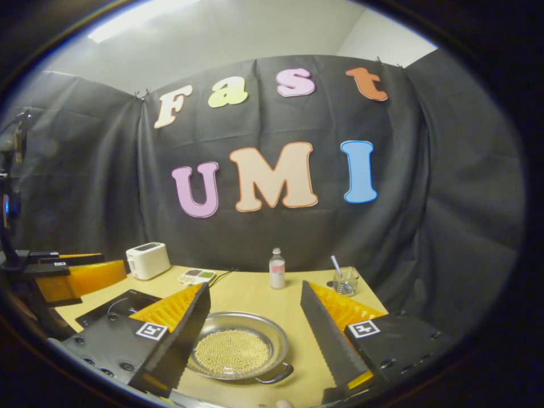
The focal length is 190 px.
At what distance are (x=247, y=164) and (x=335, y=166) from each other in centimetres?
41.1

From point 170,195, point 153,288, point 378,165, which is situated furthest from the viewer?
point 170,195

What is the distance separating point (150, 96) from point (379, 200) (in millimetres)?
1624

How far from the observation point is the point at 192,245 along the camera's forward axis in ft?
2.92

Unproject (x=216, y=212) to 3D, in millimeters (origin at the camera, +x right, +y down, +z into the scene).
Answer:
(-273, 45, 862)

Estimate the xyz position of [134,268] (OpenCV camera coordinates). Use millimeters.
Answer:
(-623, 333, 604)

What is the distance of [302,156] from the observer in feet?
2.62

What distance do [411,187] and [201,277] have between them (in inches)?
45.46

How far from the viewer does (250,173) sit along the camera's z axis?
32.69 inches

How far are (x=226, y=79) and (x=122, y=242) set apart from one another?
4.043ft

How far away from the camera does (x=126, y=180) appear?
82.9 centimetres

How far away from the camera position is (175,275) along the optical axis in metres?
0.73

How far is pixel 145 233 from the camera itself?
3.037 ft

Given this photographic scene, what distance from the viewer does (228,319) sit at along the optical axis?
0.39 metres

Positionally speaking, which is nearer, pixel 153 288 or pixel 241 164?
pixel 153 288

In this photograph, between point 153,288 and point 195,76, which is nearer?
point 153,288

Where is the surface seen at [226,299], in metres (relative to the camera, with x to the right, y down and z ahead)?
(-0.163, 0.406, 0.579)

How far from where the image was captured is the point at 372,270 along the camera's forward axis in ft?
2.65

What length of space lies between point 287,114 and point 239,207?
567 millimetres

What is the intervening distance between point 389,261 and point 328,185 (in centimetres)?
58.3

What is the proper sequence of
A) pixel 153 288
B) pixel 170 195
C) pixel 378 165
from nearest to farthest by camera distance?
1. pixel 153 288
2. pixel 378 165
3. pixel 170 195

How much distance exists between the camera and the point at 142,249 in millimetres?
714
